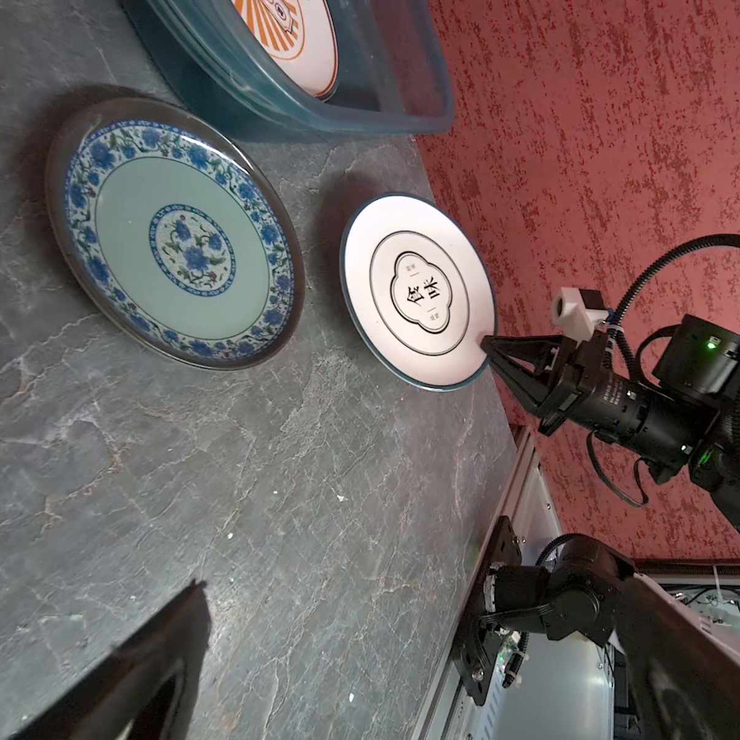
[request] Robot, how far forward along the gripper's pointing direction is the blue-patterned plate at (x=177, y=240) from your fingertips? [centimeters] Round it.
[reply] 19 cm
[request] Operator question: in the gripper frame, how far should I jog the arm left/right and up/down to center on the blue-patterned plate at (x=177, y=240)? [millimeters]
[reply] Left: 138 mm and up: 40 mm
